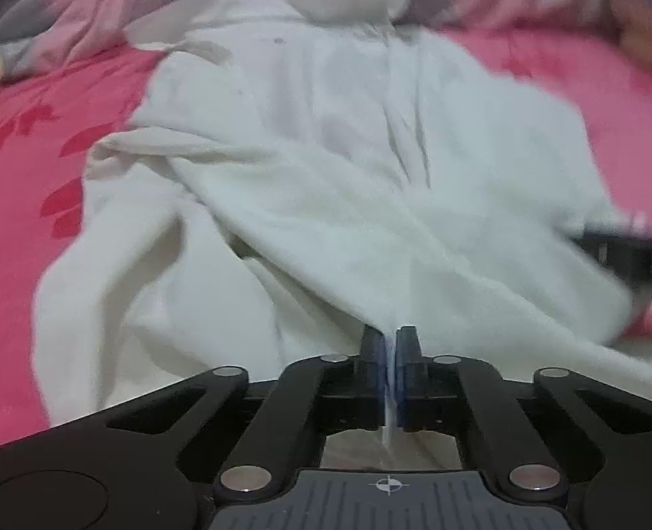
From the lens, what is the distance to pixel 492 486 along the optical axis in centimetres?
6.1

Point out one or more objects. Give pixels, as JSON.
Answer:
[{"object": "white garment", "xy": [350, 185]}]

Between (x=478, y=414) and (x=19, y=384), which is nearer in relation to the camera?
(x=478, y=414)

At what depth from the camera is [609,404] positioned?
3.03 inches

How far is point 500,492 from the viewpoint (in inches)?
2.34

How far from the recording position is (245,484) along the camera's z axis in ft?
0.208

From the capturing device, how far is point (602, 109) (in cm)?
37.8

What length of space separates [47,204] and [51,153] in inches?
3.56

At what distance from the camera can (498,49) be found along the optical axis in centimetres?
50.1

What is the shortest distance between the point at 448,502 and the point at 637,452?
0.102ft

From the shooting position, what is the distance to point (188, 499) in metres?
0.060

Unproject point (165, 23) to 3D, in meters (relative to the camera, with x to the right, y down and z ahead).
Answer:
(-0.191, -0.267, 0.483)

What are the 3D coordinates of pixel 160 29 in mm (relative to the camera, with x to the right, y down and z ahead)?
(-197, -260, 485)

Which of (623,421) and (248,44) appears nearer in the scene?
(623,421)

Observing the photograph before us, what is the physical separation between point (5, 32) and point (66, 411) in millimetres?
534

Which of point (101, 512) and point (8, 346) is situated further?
point (8, 346)

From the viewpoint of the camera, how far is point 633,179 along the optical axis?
287mm

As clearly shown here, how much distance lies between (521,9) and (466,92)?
12.87 inches
